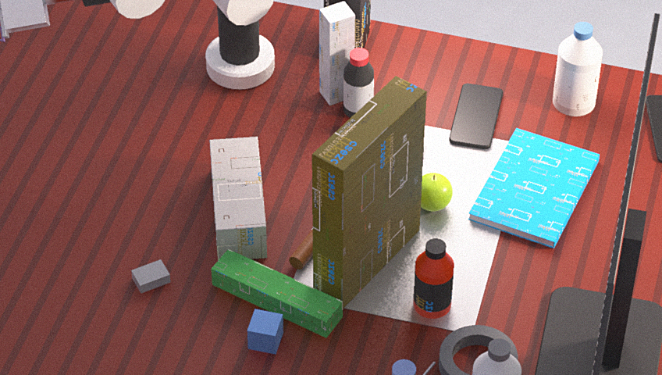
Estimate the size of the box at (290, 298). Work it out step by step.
Actual size: about 20.4 cm
Edges: (215, 264), (338, 321)
Size in the image = sqrt((338 - 215)^2 + (321 - 264)^2) = 136 px
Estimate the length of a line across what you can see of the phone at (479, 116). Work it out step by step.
Actual size: about 6.7 cm
Edges: (455, 111), (496, 120)
Size in the image = sqrt((496 - 455)^2 + (120 - 111)^2) = 42 px
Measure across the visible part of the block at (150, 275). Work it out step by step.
Actual size: about 5.1 cm
Edges: (134, 282), (167, 270)
Size in the image = sqrt((167 - 134)^2 + (282 - 270)^2) = 35 px
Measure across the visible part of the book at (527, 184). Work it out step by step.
Actual size: about 14.4 cm
Edges: (494, 167), (573, 207)
Size in the image = sqrt((573 - 494)^2 + (207 - 167)^2) = 89 px
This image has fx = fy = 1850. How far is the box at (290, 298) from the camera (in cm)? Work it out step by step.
Distance from the camera = focal length * actual size / size in the image = 1850 * 20.4 / 136 = 277.5 cm
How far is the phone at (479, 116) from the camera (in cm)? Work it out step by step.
Distance from the camera = focal length * actual size / size in the image = 1850 * 6.7 / 42 = 295.1 cm
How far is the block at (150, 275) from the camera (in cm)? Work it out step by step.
Distance from the camera = focal length * actual size / size in the image = 1850 * 5.1 / 35 = 269.6 cm
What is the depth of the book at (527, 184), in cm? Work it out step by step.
Distance from the camera = focal length * actual size / size in the image = 1850 * 14.4 / 89 = 299.3 cm
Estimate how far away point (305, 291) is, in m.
2.699
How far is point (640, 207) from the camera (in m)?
2.868
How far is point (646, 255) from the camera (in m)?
2.800
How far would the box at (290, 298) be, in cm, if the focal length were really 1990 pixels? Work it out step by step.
Distance from the camera = focal length * actual size / size in the image = 1990 * 20.4 / 136 = 298.5 cm
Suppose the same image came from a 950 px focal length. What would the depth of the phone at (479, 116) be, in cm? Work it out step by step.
Distance from the camera = focal length * actual size / size in the image = 950 * 6.7 / 42 = 151.5 cm
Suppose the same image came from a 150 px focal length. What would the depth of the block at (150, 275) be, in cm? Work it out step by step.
Distance from the camera = focal length * actual size / size in the image = 150 * 5.1 / 35 = 21.9 cm
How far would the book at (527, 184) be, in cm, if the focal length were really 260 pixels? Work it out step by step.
Distance from the camera = focal length * actual size / size in the image = 260 * 14.4 / 89 = 42.1 cm
